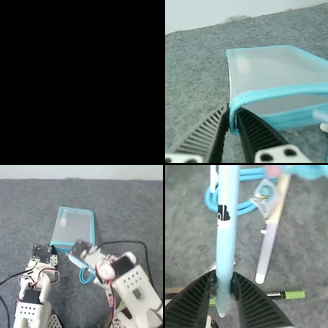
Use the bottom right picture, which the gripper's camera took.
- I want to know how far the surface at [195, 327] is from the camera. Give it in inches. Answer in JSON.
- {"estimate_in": 3.2}
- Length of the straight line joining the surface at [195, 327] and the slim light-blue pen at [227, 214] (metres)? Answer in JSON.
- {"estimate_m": 0.063}
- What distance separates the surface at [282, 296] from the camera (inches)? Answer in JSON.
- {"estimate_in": 9.1}
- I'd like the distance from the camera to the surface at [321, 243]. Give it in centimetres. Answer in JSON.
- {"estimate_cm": 22.6}
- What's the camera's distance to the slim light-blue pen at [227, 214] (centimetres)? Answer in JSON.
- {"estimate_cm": 10.5}
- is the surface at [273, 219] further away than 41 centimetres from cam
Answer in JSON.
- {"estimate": false}
